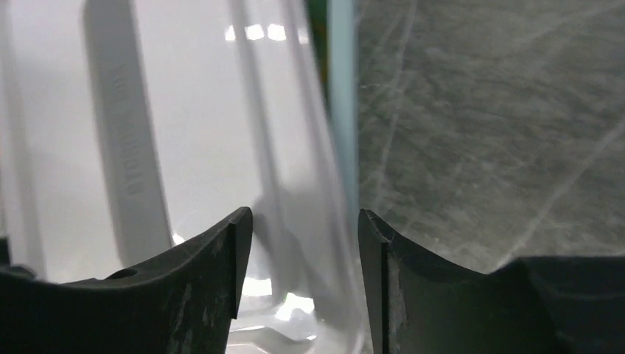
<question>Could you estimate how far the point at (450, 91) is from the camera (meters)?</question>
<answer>0.284 meters</answer>
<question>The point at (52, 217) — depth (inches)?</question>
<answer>7.5 inches</answer>
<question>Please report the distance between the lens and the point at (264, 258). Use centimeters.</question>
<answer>15.3 centimeters</answer>
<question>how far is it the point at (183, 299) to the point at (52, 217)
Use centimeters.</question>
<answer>17.4 centimeters</answer>
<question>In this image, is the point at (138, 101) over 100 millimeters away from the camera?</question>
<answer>yes</answer>
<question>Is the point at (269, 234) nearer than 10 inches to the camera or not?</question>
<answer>yes</answer>
